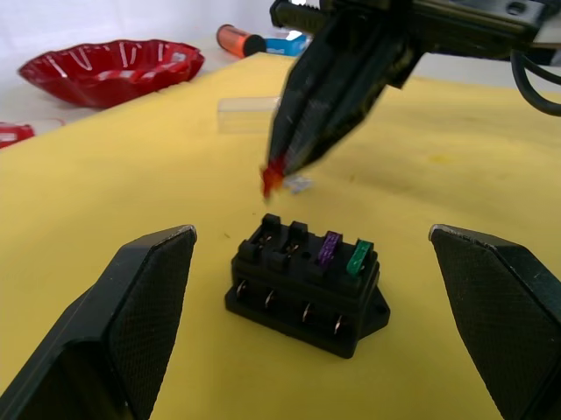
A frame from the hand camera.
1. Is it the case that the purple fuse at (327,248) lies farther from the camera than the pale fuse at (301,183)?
no
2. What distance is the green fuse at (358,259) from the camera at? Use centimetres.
Maybe 14.5 centimetres.
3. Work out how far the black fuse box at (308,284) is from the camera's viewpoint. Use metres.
Maybe 0.148 metres.
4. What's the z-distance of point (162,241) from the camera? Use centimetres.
About 8.2 centimetres from the camera.
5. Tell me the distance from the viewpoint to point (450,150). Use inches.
Around 12.1 inches.
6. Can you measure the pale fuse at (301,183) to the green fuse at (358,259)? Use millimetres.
Estimated: 126 millimetres.
